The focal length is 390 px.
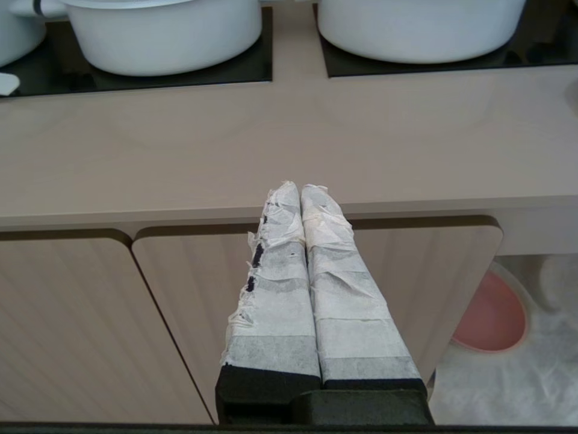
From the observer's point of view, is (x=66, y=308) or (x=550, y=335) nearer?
(x=66, y=308)

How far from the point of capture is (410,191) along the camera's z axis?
0.385 m

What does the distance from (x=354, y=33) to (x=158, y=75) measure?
29.9cm

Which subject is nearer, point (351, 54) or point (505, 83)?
point (505, 83)

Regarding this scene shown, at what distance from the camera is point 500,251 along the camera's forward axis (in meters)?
0.441

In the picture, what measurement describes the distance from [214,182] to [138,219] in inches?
3.33

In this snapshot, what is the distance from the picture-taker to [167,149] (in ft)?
1.468

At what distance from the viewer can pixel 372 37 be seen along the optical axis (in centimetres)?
56.7

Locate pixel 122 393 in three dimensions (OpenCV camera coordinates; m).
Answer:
(-0.293, 0.310, 0.658)

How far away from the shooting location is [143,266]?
16.63 inches

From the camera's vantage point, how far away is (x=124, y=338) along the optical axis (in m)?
0.526

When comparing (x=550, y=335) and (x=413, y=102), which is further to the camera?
(x=550, y=335)

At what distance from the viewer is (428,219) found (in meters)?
0.399

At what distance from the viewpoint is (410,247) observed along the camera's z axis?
1.364ft

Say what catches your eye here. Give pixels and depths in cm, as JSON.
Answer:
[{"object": "wrinkled white cloth", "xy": [573, 386], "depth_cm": 70.7}, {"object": "cabinet doors", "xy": [61, 314], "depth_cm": 48.4}]

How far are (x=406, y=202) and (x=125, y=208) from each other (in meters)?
0.274

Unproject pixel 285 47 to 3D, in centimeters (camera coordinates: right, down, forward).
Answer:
(-0.7, -27.7, 64.2)

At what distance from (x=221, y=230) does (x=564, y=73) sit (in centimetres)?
51.1
